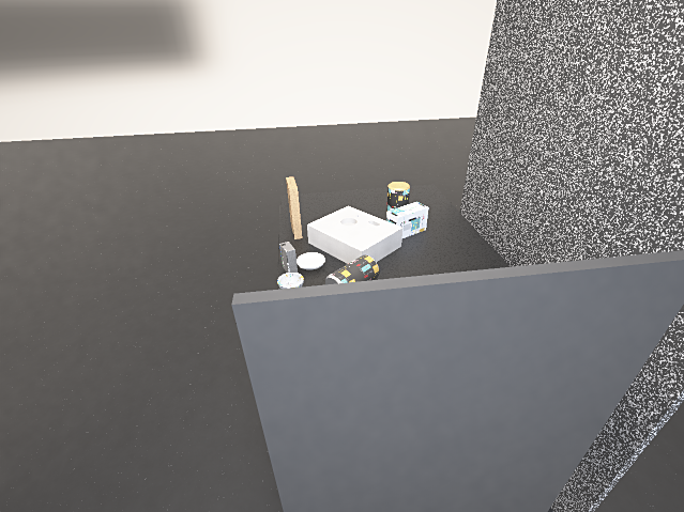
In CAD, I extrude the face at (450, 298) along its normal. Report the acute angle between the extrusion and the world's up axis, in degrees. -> ~90°
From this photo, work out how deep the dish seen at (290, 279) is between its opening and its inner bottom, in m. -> ~0.02 meters
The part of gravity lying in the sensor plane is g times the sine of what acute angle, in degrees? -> ~57°
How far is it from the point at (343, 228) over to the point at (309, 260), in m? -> ~0.13 meters
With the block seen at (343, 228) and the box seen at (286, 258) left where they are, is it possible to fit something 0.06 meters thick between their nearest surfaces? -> Yes
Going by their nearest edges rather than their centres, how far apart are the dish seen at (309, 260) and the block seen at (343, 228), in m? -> ~0.03 meters
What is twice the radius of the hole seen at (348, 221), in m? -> ~0.05 meters
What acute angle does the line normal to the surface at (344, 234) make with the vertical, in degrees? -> ~0°
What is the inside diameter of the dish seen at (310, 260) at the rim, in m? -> ~0.07 meters
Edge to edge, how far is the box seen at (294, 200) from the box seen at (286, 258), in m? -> ~0.13 meters
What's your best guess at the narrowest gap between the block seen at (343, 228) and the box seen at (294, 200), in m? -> ~0.03 meters
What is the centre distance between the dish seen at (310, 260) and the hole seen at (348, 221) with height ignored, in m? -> ~0.16 meters
